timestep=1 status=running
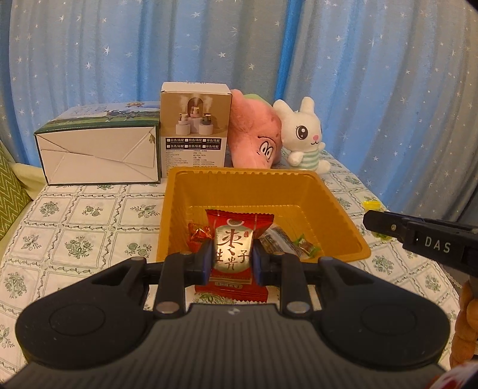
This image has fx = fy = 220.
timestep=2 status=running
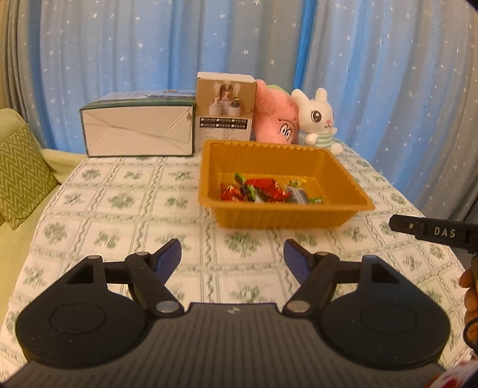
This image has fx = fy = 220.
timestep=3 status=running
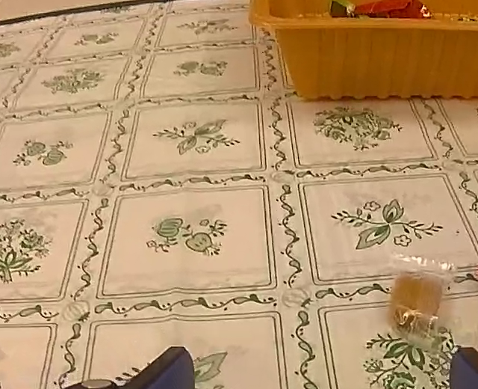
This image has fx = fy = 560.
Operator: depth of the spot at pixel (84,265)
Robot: 27.1 cm
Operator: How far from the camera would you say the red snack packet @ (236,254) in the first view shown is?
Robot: 14.0 cm
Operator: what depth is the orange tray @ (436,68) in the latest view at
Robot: 33.6 cm
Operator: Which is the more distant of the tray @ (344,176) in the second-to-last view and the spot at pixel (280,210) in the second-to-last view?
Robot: the tray @ (344,176) in the second-to-last view
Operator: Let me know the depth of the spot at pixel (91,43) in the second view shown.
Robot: 64.5 cm
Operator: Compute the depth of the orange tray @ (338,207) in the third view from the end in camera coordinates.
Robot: 33.2 cm
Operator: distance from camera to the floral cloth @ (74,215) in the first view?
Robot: 32.4 cm
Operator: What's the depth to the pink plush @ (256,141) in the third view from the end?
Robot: 46.3 cm
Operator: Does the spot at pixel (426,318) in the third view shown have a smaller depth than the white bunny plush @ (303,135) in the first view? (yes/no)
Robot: yes
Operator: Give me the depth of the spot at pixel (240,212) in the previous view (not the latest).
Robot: 30.3 cm
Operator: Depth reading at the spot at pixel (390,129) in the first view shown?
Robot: 67.6 cm
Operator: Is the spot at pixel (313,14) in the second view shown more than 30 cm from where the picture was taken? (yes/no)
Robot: yes
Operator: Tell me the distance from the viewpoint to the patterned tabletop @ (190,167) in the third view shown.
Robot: 32.6 cm
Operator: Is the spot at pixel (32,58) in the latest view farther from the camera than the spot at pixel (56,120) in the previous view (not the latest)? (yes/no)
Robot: no
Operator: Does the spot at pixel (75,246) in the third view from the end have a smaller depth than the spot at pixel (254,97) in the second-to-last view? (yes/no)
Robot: yes
